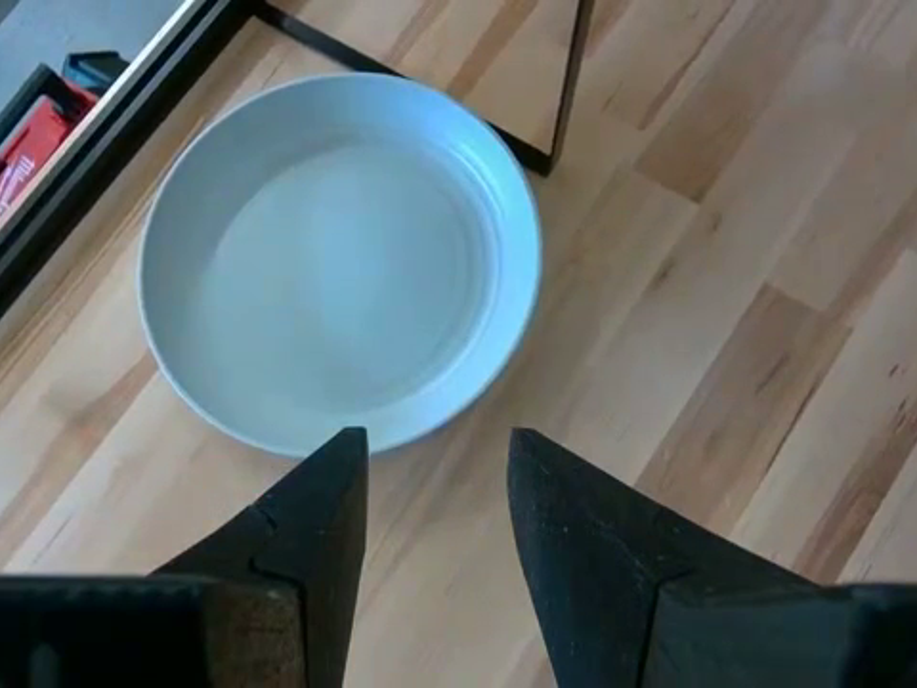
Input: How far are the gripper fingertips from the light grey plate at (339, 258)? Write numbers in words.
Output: Nine inches
